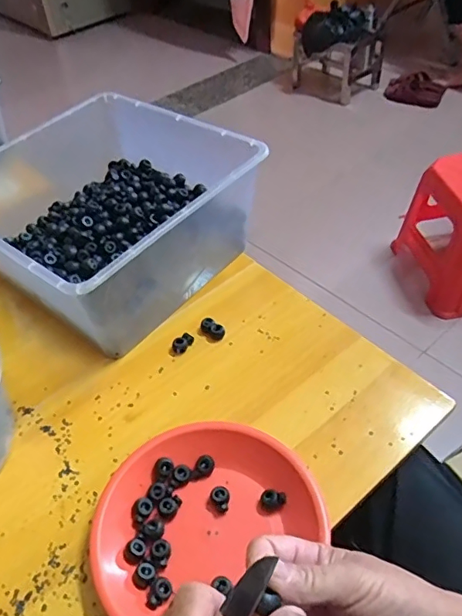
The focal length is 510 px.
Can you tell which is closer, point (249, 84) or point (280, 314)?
point (280, 314)

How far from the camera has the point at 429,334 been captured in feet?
3.848

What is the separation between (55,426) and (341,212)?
1.069m

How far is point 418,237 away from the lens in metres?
1.219

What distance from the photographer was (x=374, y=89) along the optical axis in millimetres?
1798

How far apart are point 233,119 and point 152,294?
139.7 centimetres

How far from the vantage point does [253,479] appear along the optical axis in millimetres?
472

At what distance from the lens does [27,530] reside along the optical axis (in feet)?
1.494

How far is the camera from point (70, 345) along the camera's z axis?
60.2cm

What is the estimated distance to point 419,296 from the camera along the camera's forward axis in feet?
3.983

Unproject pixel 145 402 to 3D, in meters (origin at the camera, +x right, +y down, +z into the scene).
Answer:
(-0.092, 0.102, 0.543)

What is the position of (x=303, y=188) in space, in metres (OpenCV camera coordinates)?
(0.208, -0.345, 1.501)

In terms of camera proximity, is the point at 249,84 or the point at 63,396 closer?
the point at 63,396

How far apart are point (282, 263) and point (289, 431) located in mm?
890

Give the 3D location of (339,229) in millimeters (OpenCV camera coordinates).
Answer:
(287, -206, 1377)

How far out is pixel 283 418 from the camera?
0.520 metres

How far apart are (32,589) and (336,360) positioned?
368 mm

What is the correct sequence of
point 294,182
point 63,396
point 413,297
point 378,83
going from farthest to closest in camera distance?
point 378,83
point 294,182
point 413,297
point 63,396

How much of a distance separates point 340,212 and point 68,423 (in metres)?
1.060

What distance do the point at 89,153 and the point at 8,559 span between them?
0.566 m

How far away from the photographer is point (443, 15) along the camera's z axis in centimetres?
169.0

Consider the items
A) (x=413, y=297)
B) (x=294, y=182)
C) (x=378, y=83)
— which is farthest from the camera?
(x=378, y=83)

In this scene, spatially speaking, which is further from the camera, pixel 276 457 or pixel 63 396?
pixel 63 396
